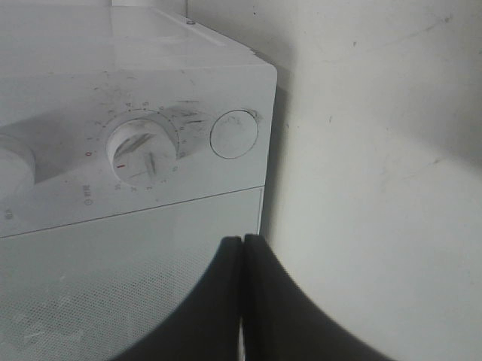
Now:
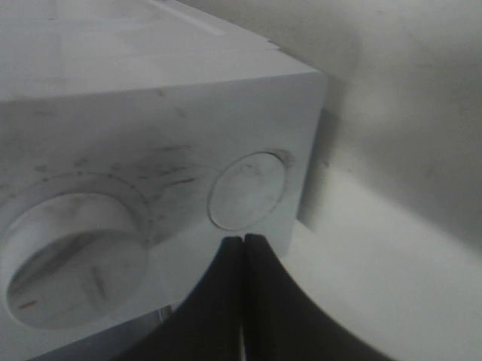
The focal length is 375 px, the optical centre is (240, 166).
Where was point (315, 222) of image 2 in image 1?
[283, 166]
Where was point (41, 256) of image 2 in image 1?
[128, 141]
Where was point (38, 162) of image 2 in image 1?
[128, 101]
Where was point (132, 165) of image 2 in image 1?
[169, 108]
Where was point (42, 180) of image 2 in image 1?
[128, 110]
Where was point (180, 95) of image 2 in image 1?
[193, 73]
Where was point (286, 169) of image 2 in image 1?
[257, 123]
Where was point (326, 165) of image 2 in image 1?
[287, 126]
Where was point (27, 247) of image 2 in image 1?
[122, 137]
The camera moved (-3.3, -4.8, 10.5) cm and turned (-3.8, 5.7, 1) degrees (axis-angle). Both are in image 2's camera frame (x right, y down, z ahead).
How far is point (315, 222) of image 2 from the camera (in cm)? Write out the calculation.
In image 1: (283, 166)
Lens distortion: small
With the camera's turn undone = (283, 166) rotated by (3.8, -5.7, -1) degrees = (245, 141)
Shift in y = 141 - 222 = -81 px
Pixels from centre = 141 - 166 = -25 px
Depth = (focal length * move down - pixels from centre * move ahead) / shift = (375 * (-4.8) - (-25) * 10.5) / (-81) = (-1800 - (-262.5)) / (-81) = -1537.5 / (-81) = 19.0 cm
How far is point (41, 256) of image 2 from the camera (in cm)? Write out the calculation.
In image 1: (128, 141)
Lens distortion: small
With the camera's turn undone = (128, 141) rotated by (3.8, -5.7, -1) degrees = (84, 117)
Shift in y = 117 - 256 = -139 px
Pixels from centre = 117 - 166 = -49 px
Depth = (focal length * move down - pixels from centre * move ahead) / shift = (375 * (-4.8) - (-49) * 10.5) / (-139) = (-1800 - (-514.5)) / (-139) = -1285.5 / (-139) = 9.2 cm
